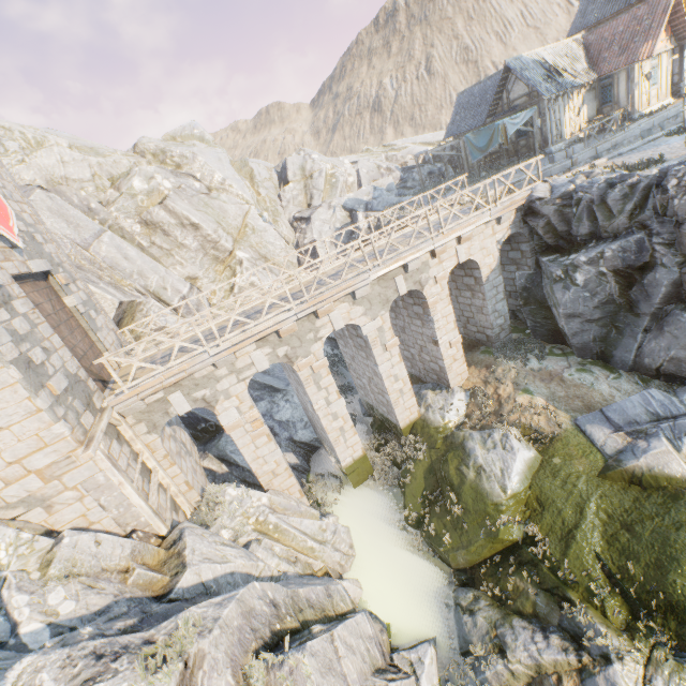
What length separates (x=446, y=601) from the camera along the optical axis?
33.3 feet

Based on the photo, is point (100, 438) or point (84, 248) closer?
point (100, 438)

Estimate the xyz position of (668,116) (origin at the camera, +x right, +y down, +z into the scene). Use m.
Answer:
(20.21, -14.09, 21.31)

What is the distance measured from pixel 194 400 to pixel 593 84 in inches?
1283

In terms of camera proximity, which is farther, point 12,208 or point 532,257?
point 532,257

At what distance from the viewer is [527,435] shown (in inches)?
477

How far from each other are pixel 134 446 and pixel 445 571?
10.4 m

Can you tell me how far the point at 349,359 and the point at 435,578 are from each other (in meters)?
9.25

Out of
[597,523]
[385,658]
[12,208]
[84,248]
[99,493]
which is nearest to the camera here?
[99,493]

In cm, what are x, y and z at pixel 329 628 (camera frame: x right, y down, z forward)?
(-28, 604, 725)

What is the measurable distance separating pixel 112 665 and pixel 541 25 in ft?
347

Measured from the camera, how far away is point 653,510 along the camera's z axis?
9188 mm

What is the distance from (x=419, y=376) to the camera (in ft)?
59.2

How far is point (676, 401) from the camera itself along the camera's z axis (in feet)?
36.9

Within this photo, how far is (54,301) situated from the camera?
11.0m

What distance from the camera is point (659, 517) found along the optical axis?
29.5ft

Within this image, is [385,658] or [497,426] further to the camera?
[497,426]

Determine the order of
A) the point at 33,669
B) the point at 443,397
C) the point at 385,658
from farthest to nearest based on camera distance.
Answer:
the point at 443,397
the point at 385,658
the point at 33,669

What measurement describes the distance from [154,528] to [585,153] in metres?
26.0

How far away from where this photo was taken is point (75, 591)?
6348 mm

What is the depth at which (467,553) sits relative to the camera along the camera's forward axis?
10.5 m

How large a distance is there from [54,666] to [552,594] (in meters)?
10.3

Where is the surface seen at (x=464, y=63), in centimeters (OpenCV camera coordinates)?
(2660, -6105, 7500)
